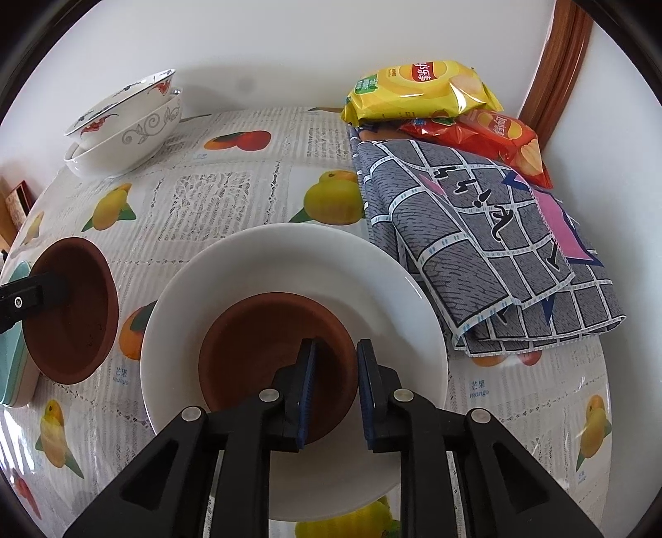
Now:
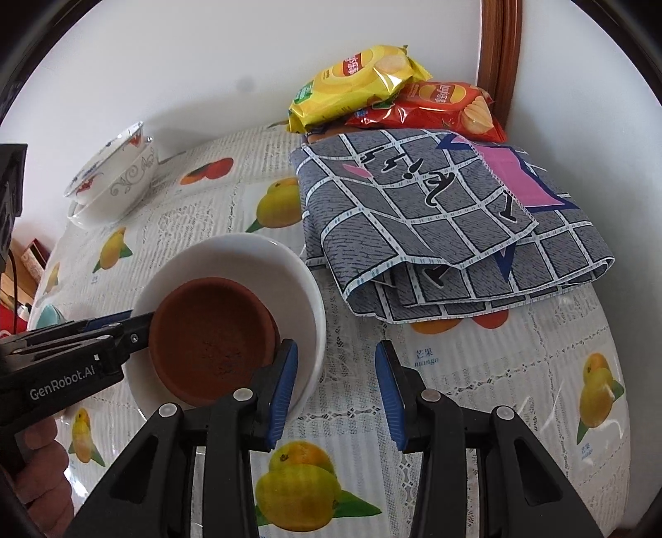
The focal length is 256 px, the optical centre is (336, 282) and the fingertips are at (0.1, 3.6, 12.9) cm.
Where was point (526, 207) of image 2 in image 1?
[566, 257]
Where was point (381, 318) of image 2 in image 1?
[466, 352]
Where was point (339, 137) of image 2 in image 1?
[410, 143]
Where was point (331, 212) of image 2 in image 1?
[434, 231]
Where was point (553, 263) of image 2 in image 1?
[582, 313]
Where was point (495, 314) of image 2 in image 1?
[533, 353]
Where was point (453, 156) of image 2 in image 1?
[514, 194]
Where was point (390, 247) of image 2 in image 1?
[501, 285]
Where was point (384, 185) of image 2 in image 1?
[457, 208]
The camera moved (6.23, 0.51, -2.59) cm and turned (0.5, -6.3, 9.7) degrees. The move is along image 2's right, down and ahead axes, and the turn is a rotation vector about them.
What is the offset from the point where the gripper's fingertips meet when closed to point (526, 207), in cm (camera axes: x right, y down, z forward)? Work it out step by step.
Same point in image 1: (566, 257)
Lens distortion: too large to triangulate
Depth ≈ 16.7 cm
Right of the camera ≈ 16.3 cm
Down from the camera ≈ -6.4 cm
Offset = (right, down, depth) - fingertips = (16.3, -6.4, 16.7) - (0.1, 3.6, 12.9) = (16.2, -10.0, 3.8) cm
Between the fingers? no
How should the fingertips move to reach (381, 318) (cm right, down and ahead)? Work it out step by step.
Same point in image 1: (466, 352)
Lens distortion: too large to triangulate
Depth ≈ 13.7 cm
Right of the camera = (x - centre x) * depth / focal length = (381 - 336) * 13.7 / 256 = 2.4 cm
Down from the camera = (y - centre y) * depth / focal length = (318 - 282) * 13.7 / 256 = 1.9 cm
Offset = (right, down, depth) - fingertips = (2.4, 1.9, 13.7) - (0.1, 3.6, 12.9) = (2.3, -1.7, 0.8) cm
Between the fingers? maybe
